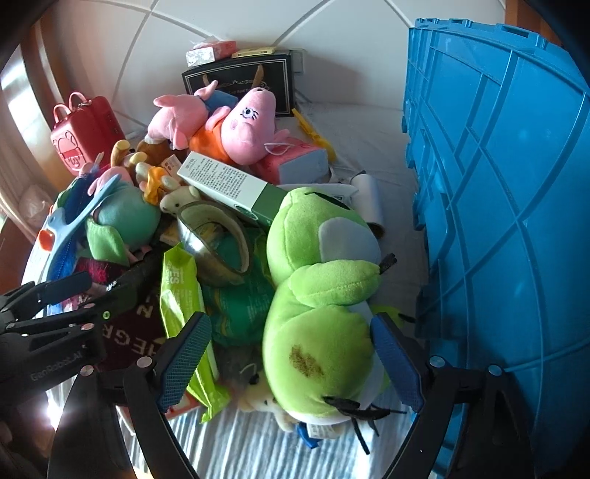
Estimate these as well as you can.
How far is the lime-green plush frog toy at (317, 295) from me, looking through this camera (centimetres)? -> 13.0 centimetres
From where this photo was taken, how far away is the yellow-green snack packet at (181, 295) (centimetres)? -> 16.7 centimetres
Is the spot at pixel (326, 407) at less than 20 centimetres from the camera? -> yes
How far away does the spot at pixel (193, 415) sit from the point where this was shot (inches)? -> 7.7 inches
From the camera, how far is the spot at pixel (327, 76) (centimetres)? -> 50.3 centimetres
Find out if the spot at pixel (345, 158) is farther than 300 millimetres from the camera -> yes
